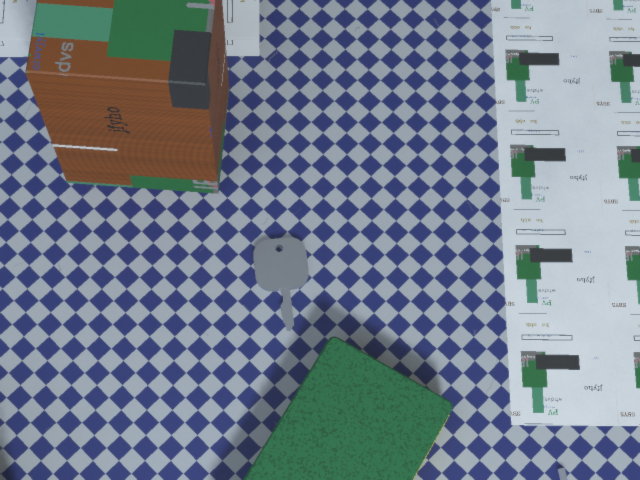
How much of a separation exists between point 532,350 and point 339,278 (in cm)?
10.6

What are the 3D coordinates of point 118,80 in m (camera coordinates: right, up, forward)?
(-0.090, 0.071, 0.609)

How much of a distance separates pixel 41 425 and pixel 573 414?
266 mm

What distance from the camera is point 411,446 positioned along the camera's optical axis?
654mm

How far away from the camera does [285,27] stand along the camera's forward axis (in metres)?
0.763

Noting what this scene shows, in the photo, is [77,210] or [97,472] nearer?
[97,472]

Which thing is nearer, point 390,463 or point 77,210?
point 390,463

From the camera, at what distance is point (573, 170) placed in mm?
736

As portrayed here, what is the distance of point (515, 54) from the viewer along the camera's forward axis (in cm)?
76.0

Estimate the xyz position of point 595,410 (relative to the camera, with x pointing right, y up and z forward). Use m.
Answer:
(0.139, -0.086, 0.690)

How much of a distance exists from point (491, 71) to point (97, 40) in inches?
9.49

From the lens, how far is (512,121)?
746 millimetres

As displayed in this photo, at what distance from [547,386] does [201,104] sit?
22.8 cm

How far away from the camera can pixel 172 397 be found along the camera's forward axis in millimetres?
687

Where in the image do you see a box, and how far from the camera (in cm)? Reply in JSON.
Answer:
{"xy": [133, 90], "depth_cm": 61.8}

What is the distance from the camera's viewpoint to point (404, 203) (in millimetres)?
727

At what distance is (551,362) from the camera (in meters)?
0.698

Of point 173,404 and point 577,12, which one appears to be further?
point 577,12
